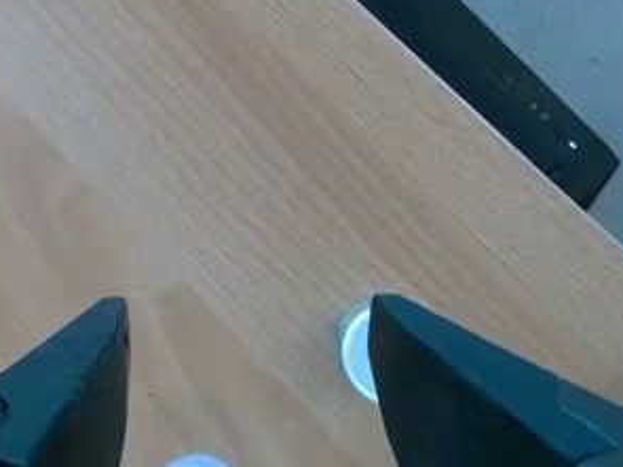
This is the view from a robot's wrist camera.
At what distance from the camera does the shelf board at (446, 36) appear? 766 millimeters
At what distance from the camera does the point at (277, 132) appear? 250 millimeters
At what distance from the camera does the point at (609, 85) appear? 1261 millimeters
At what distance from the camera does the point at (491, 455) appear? 77 millimeters
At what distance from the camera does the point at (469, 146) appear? 250 millimeters
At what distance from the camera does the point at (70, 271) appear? 245 millimeters
